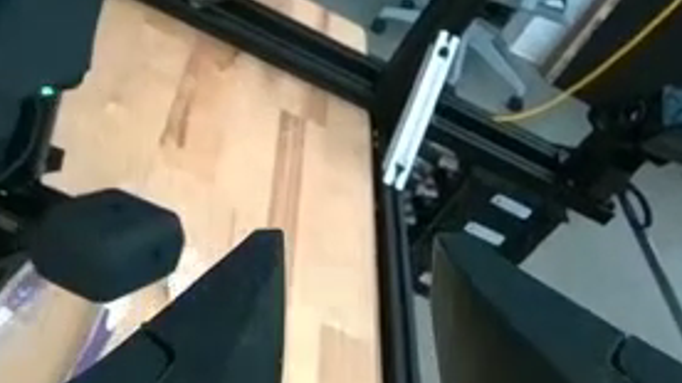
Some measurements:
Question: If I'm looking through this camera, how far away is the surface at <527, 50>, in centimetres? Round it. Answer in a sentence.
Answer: The depth of the surface at <527, 50> is 366 centimetres.

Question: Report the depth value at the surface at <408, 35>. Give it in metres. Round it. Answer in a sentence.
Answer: From the lens, the surface at <408, 35> is about 0.76 metres away.

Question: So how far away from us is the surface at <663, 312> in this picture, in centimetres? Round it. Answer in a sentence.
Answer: The surface at <663, 312> lies at roughly 262 centimetres from the camera.

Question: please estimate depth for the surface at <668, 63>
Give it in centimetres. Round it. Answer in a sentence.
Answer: Looking through the camera, the surface at <668, 63> is about 340 centimetres away.

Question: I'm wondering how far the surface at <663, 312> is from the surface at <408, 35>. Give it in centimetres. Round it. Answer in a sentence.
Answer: distance from the surface at <408, 35> to the surface at <663, 312> is roughly 214 centimetres

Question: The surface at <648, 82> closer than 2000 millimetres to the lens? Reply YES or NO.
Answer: NO.

